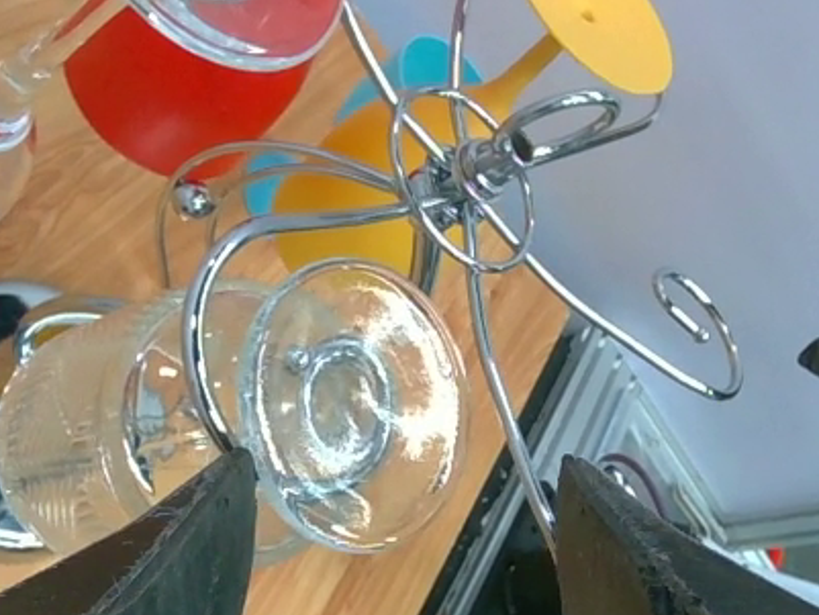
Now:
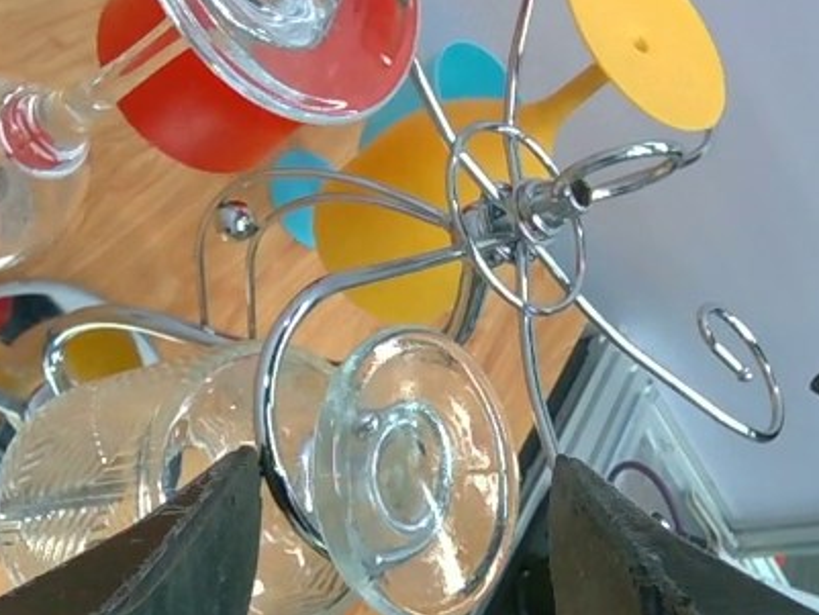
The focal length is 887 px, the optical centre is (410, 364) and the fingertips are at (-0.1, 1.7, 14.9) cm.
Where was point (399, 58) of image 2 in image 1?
[328, 1]
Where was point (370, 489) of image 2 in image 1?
[304, 421]
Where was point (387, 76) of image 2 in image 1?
[318, 18]
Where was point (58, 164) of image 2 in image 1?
out of view
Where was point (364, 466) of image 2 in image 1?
[298, 399]
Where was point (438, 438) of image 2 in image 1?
[374, 367]
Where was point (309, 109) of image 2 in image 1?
[244, 53]
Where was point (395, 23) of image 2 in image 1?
out of view
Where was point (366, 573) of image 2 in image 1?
[297, 502]
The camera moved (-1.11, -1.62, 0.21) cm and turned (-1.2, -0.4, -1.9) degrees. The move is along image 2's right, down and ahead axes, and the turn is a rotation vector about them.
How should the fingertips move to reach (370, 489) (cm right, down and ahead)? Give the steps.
In image 1: (304, 421)
Lens distortion: small
Without the rotation = (304, 421) rotated by (1.2, 0.4, 1.9) degrees = (309, 399)
Disparity in y = 399 − 489 = -90 px
Pixels from centre = 399 − 364 = 35 px
Depth = (focal length × move down − pixels from centre × move ahead) / disparity = (887 × (-1.62) − 35 × 0.21) / (-90) = (-1436.94 − 7.35) / (-90) = -1444.29 / (-90) = 16.0 cm
Right of the camera = (x − centre x) × depth / focal length = (370 − 410) × 16.0 / 887 = -0.7 cm
Down from the camera = (y − centre y) × depth / focal length = (489 − 364) × 16.0 / 887 = 2.3 cm
Offset = (right, down, depth) − fingertips = (-0.7, 2.3, 16.0) − (-0.1, 1.7, 14.9) = (-0.6, 0.6, 1.1) cm
Between the fingers? maybe
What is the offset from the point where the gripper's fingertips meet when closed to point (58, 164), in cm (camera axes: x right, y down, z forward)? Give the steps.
In image 1: out of view, so can't triangulate
Depth ≈ 25.0 cm
Right of the camera = (x − centre x) × depth / focal length = (58 − 410) × 25.0 / 887 = -9.9 cm
Down from the camera = (y − centre y) × depth / focal length = (164 − 364) × 25.0 / 887 = -5.6 cm
Offset = (right, down, depth) − fingertips = (-9.9, -5.6, 25.0) − (-0.1, 1.7, 14.9) = (-9.8, -7.3, 10.1) cm
Between the fingers? no
